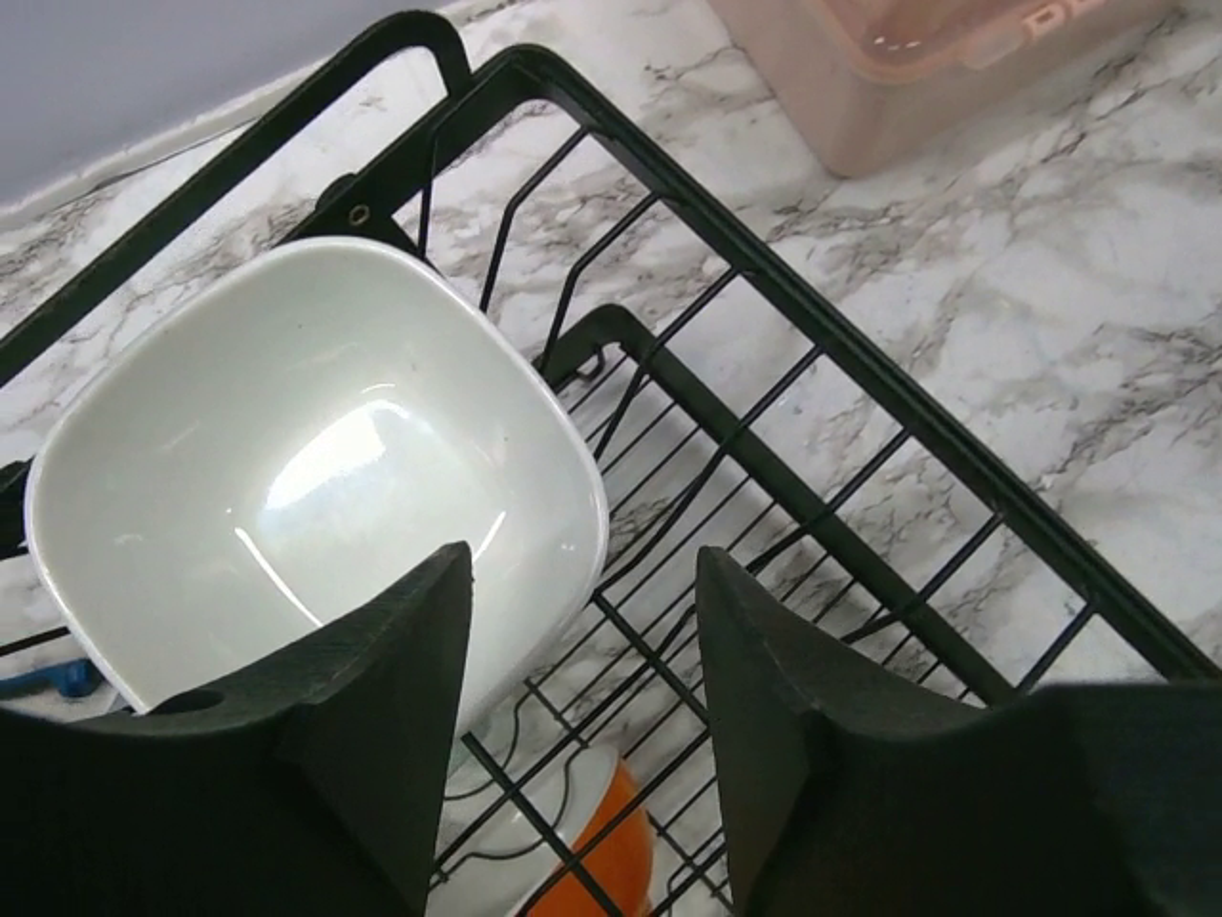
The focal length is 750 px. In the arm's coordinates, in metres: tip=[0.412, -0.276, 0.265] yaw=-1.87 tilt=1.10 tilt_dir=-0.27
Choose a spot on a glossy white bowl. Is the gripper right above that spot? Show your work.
Glossy white bowl: pixel (325, 421)
Where the gripper would land: (586, 565)
Offset right in the picture ≈ -0.064 m
Offset up in the picture ≈ 0.036 m
Picture right, in the arm's axes = (cos(yaw), sin(yaw)) = (cos(-1.87), sin(-1.87)) = (-0.295, -0.956)
Picture up, in the arm's axes = (-sin(yaw), cos(yaw)) = (0.956, -0.295)
Move = offset right · picture right + offset up · picture up = -0.064 · (-0.295, -0.956) + 0.036 · (0.956, -0.295) = (0.053, 0.051) m
Target = tip + move = (0.412, -0.276) + (0.053, 0.051) = (0.465, -0.225) m
Distance to move = √(0.053² + 0.051²) = 0.074 m
Lined up (within 0.02 m)? 0.074 ≥ 0.02, so no
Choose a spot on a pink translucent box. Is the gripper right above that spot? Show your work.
Pink translucent box: pixel (871, 77)
Where the gripper would land: (586, 565)
Offset right in the picture ≈ 0.106 m
Offset up in the picture ≈ 0.215 m
Picture right, in the arm's axes = (cos(yaw), sin(yaw)) = (cos(-1.87), sin(-1.87)) = (-0.295, -0.956)
Picture up, in the arm's axes = (-sin(yaw), cos(yaw)) = (0.956, -0.295)
Move = offset right · picture right + offset up · picture up = 0.106 · (-0.295, -0.956) + 0.215 · (0.956, -0.295) = (0.174, -0.165) m
Target = tip + move = (0.412, -0.276) + (0.174, -0.165) = (0.586, -0.441) m
Distance to move = √(0.174² + (-0.165)²) = 0.240 m
Lined up (within 0.02 m)? 0.240 ≥ 0.02, so no
